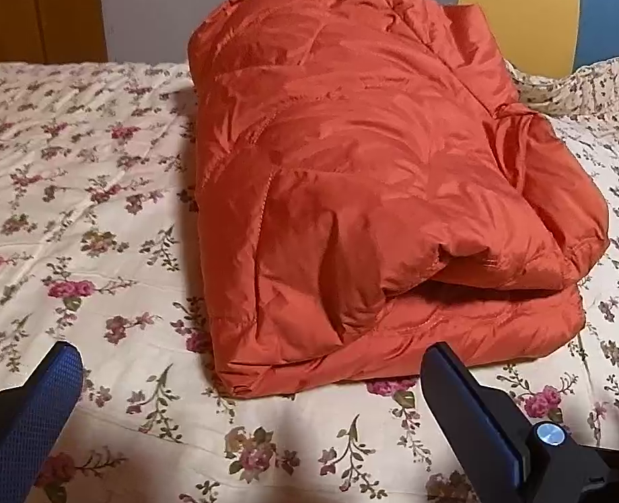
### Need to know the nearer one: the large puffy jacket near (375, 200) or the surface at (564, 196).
the large puffy jacket near (375, 200)

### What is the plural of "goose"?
Geese

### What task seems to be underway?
The gripper seems to be folding or handling a puffy item on a bed.

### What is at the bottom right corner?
It is a dark gripper finger with a shiny round fastener on it.

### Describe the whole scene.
A folded, quilted orange-red item that looks like a puffy jacket lies on a pale floral sheet. Two dark gripper fingers reach in from the bottom corners. Behind the sheet are patches of brown, grey, yellow and blue.

